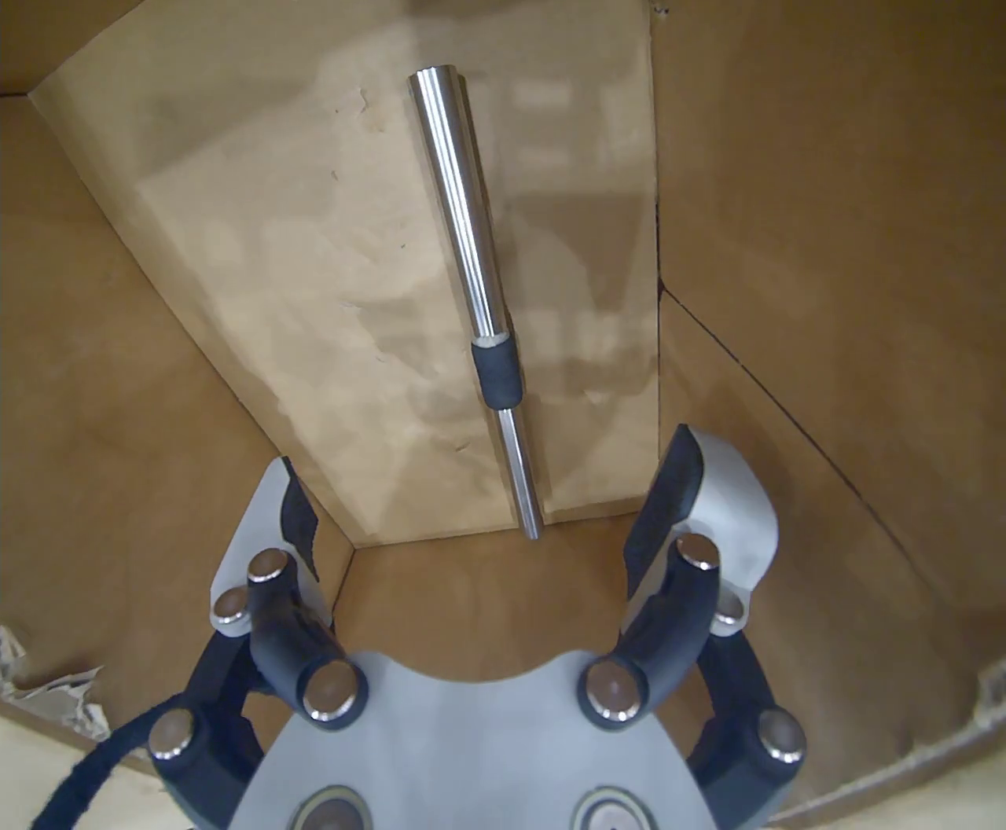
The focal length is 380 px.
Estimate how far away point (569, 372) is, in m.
0.187
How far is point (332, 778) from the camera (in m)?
0.049
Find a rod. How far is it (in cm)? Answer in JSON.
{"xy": [473, 237], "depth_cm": 14.1}
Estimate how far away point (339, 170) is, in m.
0.138
